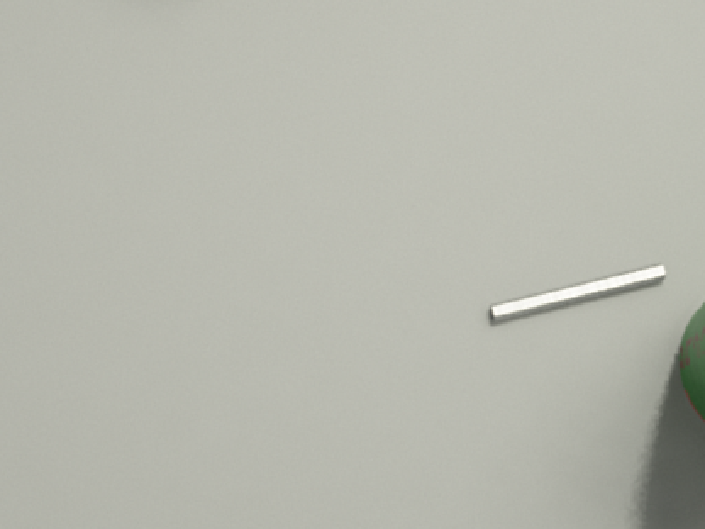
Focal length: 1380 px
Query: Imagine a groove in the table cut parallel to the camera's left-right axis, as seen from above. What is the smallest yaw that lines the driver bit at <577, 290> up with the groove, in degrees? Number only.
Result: 14
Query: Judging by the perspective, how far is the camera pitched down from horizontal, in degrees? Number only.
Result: 76
